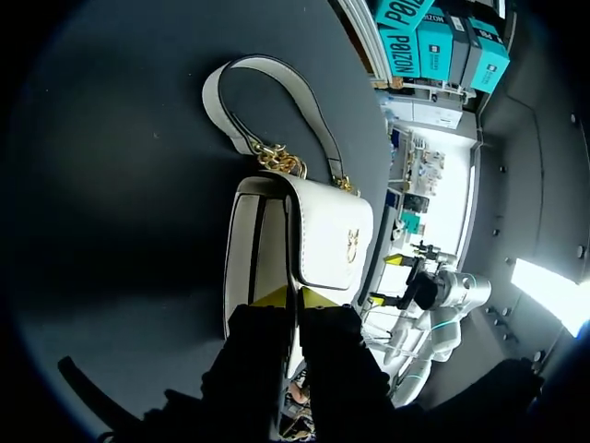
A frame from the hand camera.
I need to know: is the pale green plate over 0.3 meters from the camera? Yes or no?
Not found.
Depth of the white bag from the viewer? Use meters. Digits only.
0.13
